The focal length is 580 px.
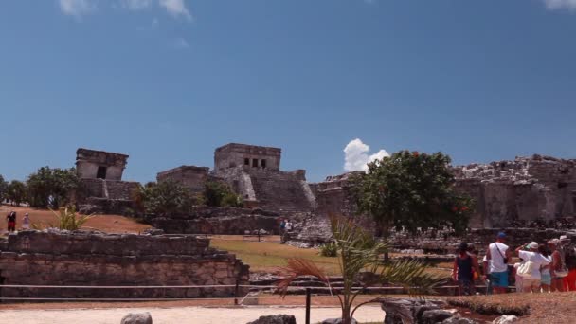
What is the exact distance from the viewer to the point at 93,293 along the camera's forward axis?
1259 centimetres

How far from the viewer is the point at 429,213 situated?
19781mm

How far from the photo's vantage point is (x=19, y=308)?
34.2 ft

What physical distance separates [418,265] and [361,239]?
2.36ft

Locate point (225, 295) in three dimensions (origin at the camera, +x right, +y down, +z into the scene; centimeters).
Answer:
(-151, 319, 1378)

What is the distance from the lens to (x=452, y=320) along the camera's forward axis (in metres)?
6.62

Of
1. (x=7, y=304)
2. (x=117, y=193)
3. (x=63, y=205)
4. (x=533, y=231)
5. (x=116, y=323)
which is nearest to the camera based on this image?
(x=116, y=323)

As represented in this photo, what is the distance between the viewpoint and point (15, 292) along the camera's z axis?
11953 mm

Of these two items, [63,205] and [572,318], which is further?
[63,205]

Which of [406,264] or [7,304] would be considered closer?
[406,264]

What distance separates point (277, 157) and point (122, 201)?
24465mm

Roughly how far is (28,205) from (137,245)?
27.2 meters

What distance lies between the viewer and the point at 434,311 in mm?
7070

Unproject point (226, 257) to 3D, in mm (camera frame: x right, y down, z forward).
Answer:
(-1501, 2339, 14133)

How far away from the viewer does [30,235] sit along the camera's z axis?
12.7m

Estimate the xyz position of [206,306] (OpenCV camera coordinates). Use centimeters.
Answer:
(-160, 283, 1126)

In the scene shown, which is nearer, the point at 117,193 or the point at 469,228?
the point at 469,228

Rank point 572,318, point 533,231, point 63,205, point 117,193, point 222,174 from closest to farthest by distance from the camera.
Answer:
point 572,318 → point 533,231 → point 63,205 → point 117,193 → point 222,174

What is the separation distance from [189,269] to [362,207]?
28.9 ft

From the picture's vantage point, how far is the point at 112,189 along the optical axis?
137ft

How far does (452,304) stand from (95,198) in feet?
96.8

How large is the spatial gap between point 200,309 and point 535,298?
5.94 metres

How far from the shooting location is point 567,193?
2495cm
